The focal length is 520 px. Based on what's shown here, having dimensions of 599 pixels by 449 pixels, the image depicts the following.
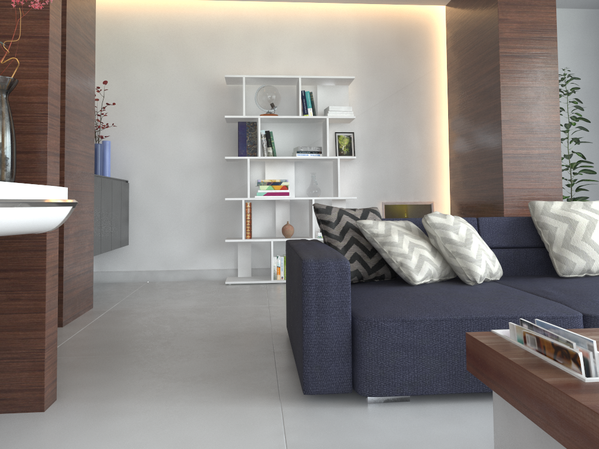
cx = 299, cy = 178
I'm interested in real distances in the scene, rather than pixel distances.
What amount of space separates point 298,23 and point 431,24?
1297 mm

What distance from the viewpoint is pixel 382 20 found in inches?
196

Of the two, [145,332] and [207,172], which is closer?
[145,332]

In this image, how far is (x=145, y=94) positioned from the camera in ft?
15.6

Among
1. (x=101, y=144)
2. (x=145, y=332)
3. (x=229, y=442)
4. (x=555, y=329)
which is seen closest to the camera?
(x=555, y=329)

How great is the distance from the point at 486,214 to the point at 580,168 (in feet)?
5.11

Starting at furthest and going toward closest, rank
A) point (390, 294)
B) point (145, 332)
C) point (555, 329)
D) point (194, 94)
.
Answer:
point (194, 94), point (145, 332), point (390, 294), point (555, 329)

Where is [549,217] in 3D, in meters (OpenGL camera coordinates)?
(1.28, -0.20, -2.65)

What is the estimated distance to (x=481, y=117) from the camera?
413cm

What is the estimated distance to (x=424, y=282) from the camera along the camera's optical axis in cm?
230

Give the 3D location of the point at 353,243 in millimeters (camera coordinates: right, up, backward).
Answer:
(256, -309, -2449)

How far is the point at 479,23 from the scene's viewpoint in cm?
416

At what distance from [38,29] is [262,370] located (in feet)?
5.11

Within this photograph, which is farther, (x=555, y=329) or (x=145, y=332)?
(x=145, y=332)

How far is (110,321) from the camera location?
3.07 meters

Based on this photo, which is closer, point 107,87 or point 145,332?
point 145,332

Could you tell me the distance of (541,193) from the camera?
3802 mm

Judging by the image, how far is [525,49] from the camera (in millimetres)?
3846

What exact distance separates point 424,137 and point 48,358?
12.8 feet

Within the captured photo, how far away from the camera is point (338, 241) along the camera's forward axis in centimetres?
244

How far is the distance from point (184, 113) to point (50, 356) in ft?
10.6

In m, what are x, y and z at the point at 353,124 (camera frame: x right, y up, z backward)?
(0.51, 0.51, -4.90)

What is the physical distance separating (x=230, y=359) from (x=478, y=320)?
3.62 ft
